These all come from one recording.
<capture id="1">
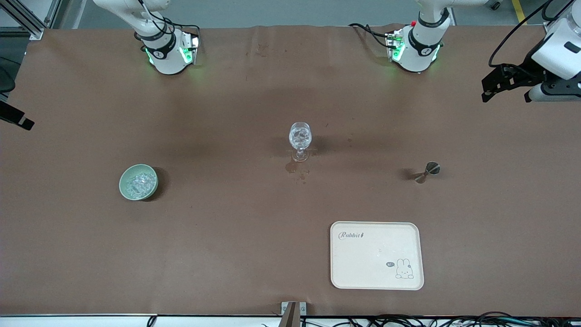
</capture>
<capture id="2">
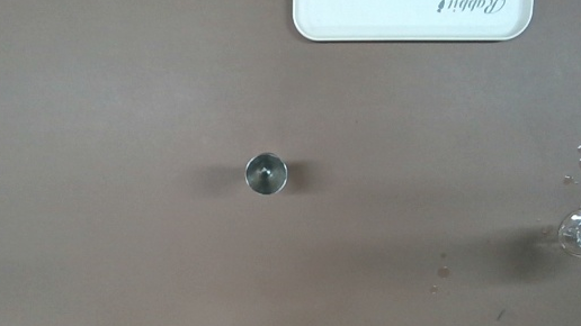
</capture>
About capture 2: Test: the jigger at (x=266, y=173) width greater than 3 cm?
Yes
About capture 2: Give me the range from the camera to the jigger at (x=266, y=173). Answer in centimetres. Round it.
61 cm
